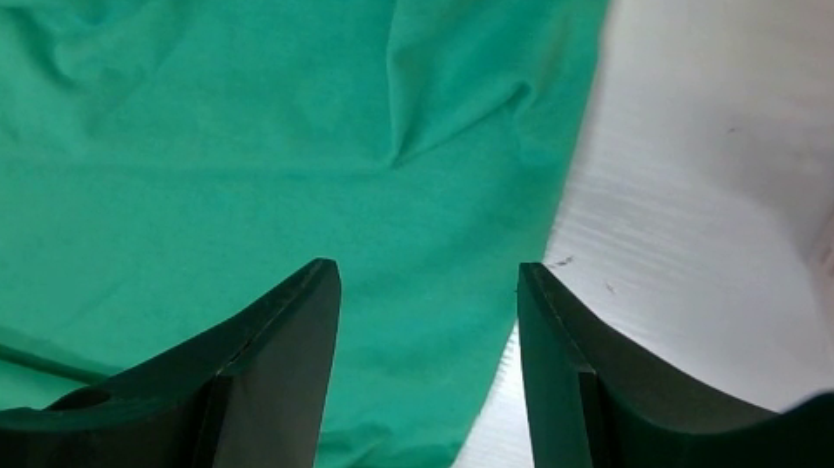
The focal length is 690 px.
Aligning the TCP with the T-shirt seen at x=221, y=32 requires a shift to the left.
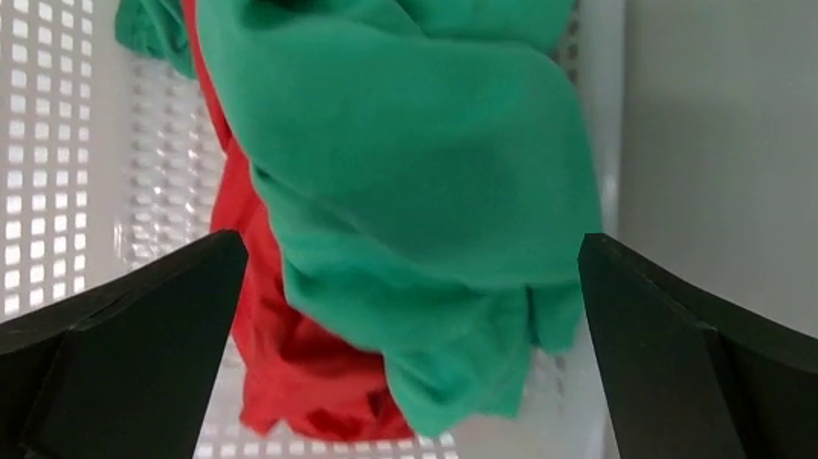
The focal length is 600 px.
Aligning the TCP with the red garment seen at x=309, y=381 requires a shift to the left.
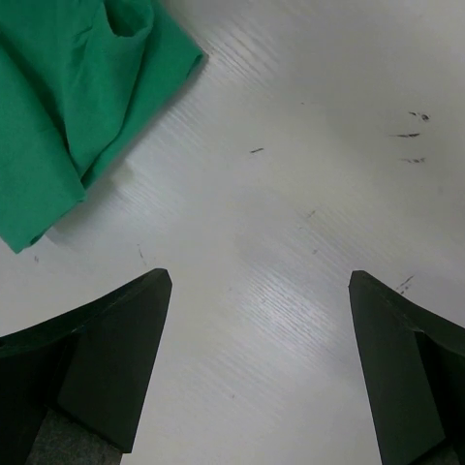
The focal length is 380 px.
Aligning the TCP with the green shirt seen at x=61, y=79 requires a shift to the left.
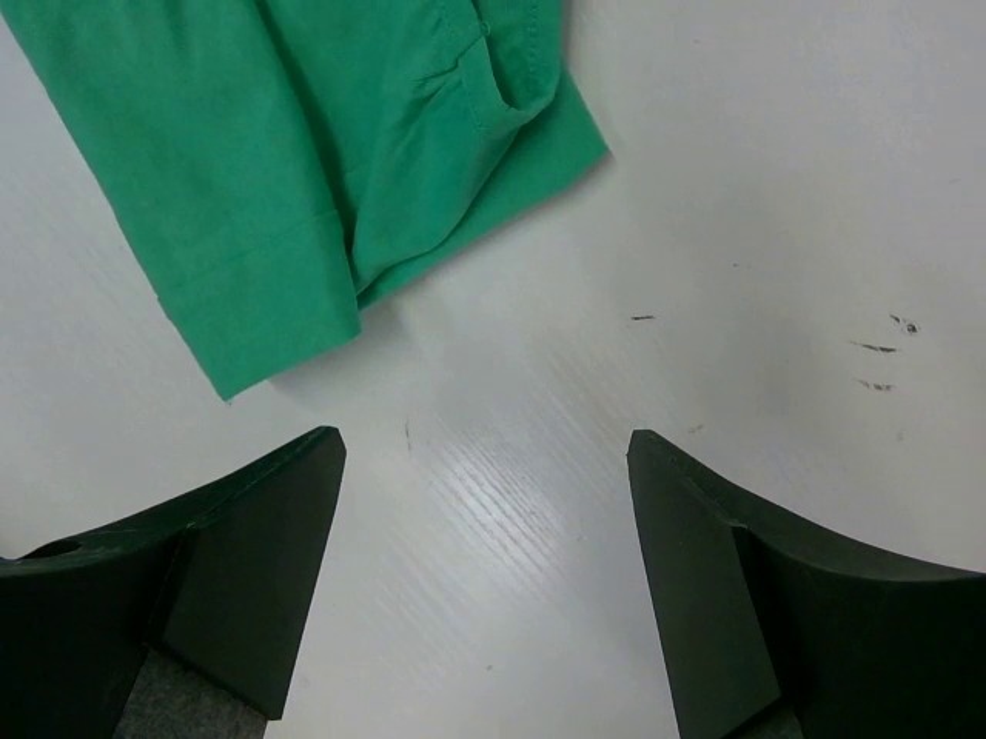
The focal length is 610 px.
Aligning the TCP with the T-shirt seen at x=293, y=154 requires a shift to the left.
